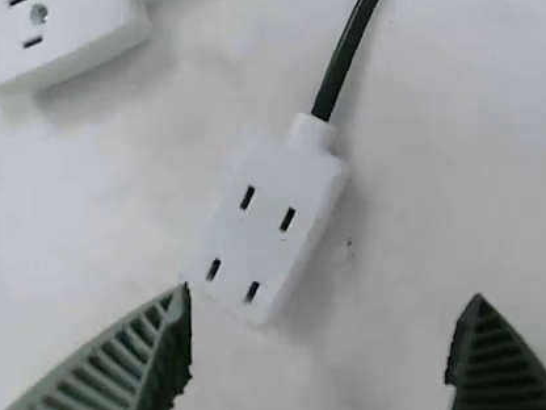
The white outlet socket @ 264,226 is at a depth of 166 mm.
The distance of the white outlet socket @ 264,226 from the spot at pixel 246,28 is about 58 mm.
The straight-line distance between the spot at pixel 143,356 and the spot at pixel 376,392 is 102 mm.
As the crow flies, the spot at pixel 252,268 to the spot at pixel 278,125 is 43 mm.
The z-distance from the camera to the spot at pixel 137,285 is 198 mm.
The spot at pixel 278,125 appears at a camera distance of 176 mm.
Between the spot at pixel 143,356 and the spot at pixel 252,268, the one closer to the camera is the spot at pixel 143,356.
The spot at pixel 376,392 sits 183 mm from the camera.
